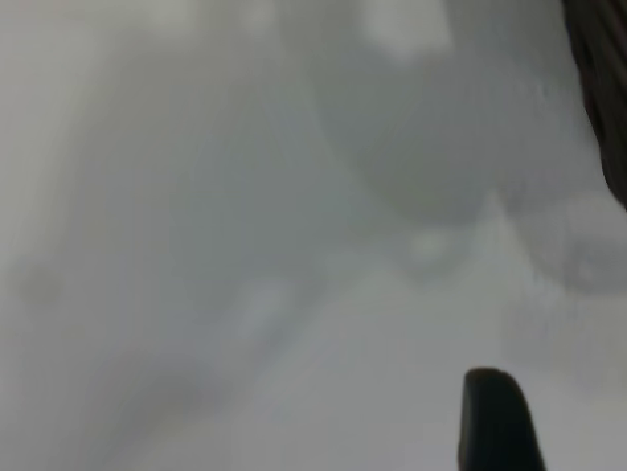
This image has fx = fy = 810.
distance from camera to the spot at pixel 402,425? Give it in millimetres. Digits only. 300
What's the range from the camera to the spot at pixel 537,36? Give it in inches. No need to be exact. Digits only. 11
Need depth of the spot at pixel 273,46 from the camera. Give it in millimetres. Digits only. 261
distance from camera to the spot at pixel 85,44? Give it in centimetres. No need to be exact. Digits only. 26
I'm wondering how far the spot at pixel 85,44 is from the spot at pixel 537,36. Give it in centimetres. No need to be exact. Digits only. 15
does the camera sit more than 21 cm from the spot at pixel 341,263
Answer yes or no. Yes.
